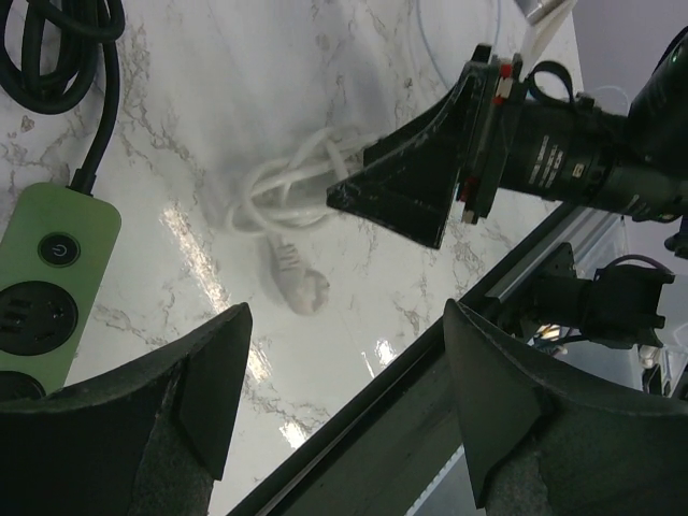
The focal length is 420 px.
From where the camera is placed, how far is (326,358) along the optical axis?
35.4 cm

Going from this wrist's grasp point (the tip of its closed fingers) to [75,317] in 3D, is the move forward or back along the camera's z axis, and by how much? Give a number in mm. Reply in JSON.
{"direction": "forward", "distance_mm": 66}

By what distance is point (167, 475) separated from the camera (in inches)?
3.19

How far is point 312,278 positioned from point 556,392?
27.6cm

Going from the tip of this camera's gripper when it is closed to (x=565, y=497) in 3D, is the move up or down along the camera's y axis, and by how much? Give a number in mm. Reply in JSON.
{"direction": "down", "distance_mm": 21}

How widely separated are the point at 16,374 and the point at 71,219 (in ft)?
0.259

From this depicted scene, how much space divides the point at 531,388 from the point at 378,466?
361mm

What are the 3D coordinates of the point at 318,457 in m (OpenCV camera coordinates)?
(-0.027, 0.169, 0.359)

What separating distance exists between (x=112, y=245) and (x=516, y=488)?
22.0cm

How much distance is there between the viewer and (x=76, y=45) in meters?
0.217

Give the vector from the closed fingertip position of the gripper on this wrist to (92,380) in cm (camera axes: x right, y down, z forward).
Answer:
(-4.9, 0.5, -6.7)

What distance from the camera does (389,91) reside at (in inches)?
14.79

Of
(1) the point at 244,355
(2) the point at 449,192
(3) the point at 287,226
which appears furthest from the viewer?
(3) the point at 287,226

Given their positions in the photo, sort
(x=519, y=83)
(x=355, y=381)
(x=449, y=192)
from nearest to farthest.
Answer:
(x=519, y=83) → (x=449, y=192) → (x=355, y=381)

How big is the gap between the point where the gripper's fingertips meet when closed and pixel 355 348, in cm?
23.1

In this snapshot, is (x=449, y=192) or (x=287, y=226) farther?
(x=287, y=226)

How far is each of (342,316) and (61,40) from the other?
261 millimetres

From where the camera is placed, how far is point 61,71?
8.44 inches

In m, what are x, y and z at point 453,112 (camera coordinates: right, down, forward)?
(0.054, -0.078, 0.221)

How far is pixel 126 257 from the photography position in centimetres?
25.4

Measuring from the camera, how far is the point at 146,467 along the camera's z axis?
0.240ft

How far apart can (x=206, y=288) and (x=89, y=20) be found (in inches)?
6.44

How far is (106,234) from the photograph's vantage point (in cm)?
22.2

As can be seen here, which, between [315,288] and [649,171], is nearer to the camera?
[649,171]

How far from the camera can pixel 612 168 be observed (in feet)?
0.766

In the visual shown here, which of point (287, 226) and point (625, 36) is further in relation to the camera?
point (625, 36)

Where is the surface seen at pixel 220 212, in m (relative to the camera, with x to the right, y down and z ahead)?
(-0.089, -0.033, 0.289)
